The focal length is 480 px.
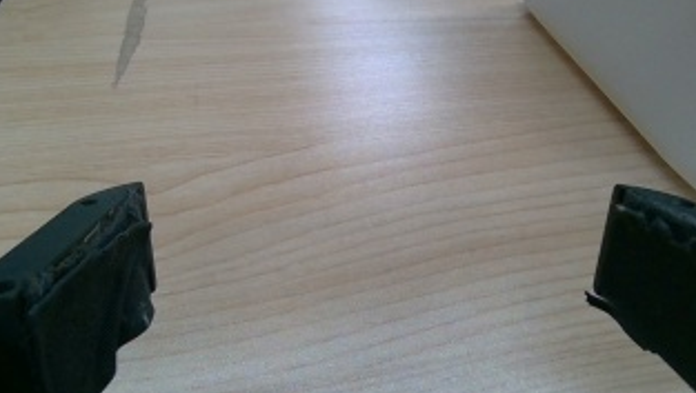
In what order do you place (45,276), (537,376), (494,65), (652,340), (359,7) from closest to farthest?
(45,276) → (652,340) → (537,376) → (494,65) → (359,7)

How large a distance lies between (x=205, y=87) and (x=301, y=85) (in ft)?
0.137

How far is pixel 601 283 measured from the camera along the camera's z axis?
9.5 cm

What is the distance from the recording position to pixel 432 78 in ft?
0.716

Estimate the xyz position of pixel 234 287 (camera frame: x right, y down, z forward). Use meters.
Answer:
(-0.034, 0.027, 0.141)

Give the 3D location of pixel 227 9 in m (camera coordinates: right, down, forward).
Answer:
(-0.065, -0.100, 0.255)

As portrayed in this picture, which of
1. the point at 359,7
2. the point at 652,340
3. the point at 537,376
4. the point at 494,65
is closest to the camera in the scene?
the point at 652,340

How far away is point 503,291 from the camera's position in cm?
14.5

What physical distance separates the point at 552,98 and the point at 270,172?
126 mm

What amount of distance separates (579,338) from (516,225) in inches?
1.61

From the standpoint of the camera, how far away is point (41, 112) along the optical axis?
19.2 cm

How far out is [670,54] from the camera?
0.562ft

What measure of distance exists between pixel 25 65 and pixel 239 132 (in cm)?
11.4

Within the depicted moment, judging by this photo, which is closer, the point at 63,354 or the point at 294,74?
the point at 63,354

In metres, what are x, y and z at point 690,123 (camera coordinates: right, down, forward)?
(0.116, -0.025, 0.168)

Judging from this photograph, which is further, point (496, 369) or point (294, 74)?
point (294, 74)

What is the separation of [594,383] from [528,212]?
2.30 inches

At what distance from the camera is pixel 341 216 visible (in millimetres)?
162

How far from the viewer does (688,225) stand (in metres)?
0.076

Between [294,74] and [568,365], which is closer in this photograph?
[568,365]

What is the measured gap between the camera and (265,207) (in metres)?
0.163

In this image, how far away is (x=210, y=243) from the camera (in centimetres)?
15.2

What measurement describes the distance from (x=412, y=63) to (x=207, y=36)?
0.333 ft
